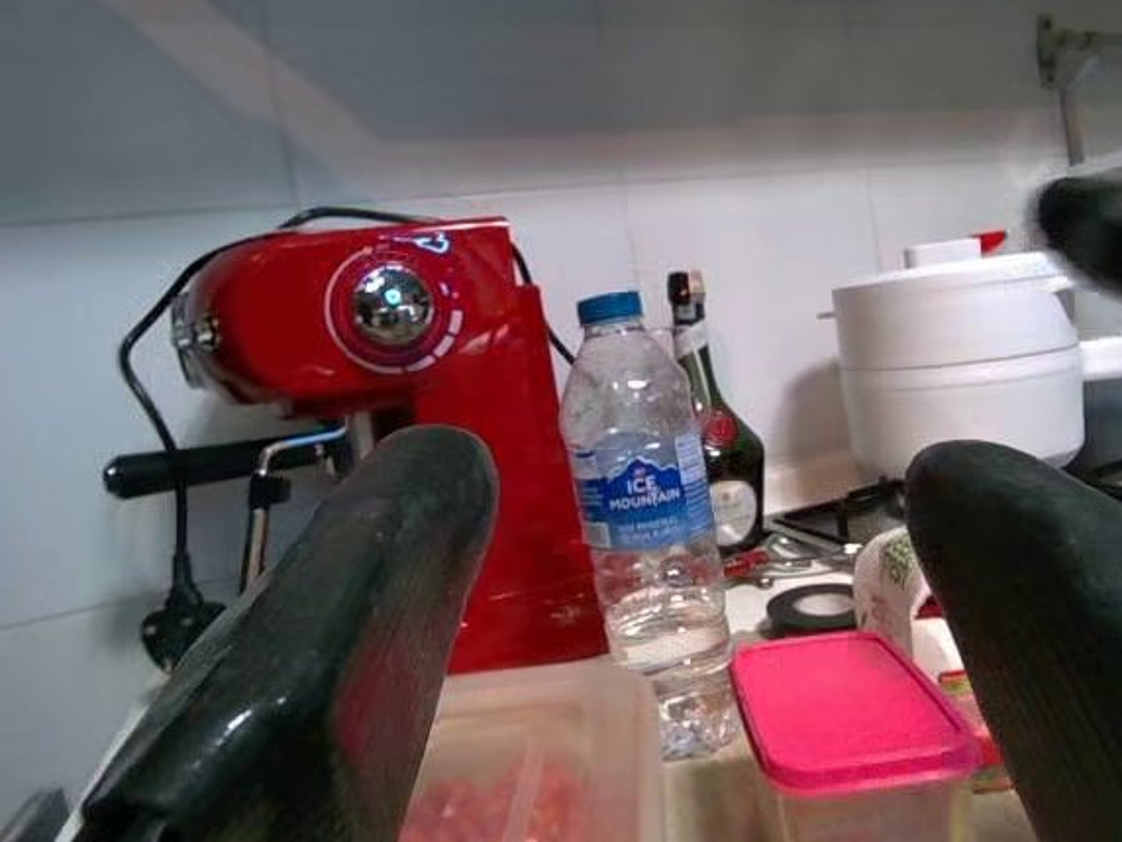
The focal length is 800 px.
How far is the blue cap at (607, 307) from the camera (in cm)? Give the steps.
Actual size: about 3.0 cm
Endpoints: (576, 311), (641, 303)
Apparent size = sqrt((641 - 576)^2 + (311 - 303)^2) = 65 px
Depth = focal length * actual size / apparent size = 800 * 3.0 / 65 = 36.9 cm
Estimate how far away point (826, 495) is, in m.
0.78
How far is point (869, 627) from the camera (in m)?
0.34
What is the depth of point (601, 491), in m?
0.36
